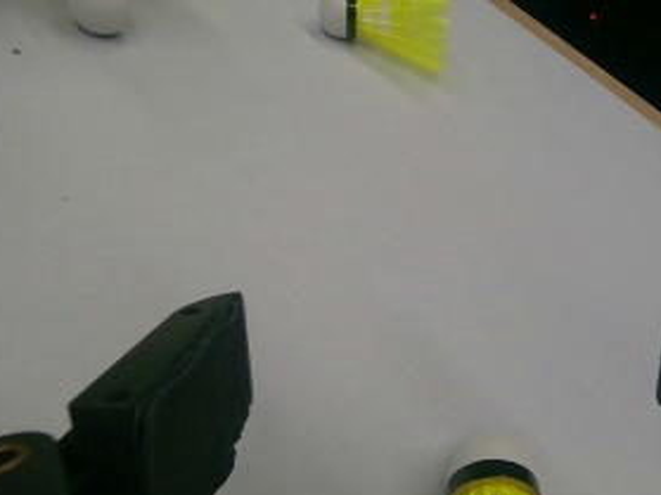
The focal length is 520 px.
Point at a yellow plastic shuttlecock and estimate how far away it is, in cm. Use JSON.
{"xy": [382, 29], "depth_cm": 31.2}
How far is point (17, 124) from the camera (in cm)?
19.5
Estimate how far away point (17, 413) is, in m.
0.134
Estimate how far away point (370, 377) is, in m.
0.177
